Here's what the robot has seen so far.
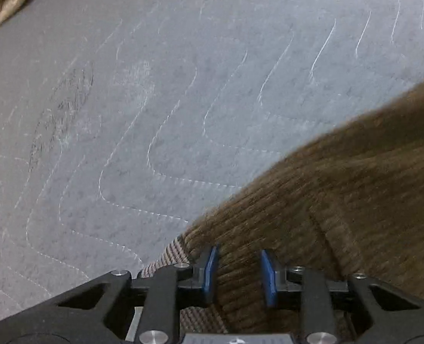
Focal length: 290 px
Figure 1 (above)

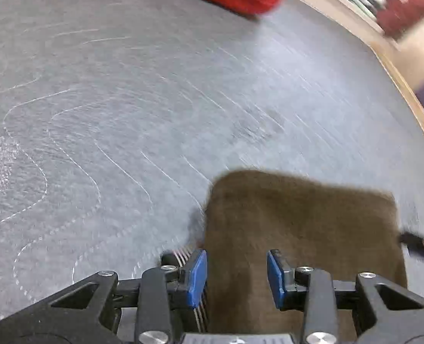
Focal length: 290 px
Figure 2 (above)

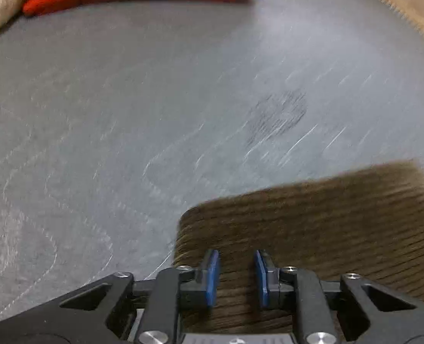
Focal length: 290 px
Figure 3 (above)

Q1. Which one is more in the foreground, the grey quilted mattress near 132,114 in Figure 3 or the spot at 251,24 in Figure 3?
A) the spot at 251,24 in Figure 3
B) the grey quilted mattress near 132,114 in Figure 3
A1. B

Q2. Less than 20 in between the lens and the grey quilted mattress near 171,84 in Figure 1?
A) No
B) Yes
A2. B

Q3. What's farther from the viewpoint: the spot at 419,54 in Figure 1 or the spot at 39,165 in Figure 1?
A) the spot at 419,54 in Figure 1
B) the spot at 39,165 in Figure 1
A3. B

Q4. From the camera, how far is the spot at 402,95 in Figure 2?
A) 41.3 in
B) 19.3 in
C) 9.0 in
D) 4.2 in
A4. A

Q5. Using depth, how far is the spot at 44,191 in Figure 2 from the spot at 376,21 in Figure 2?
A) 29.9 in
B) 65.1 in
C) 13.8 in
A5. B

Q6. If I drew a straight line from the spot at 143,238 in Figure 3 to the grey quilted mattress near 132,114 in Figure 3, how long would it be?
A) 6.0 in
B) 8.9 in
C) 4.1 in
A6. A

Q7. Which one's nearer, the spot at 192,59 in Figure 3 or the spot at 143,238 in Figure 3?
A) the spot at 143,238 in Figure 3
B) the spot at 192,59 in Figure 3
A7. A

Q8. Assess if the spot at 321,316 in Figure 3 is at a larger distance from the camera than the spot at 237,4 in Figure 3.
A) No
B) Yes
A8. A

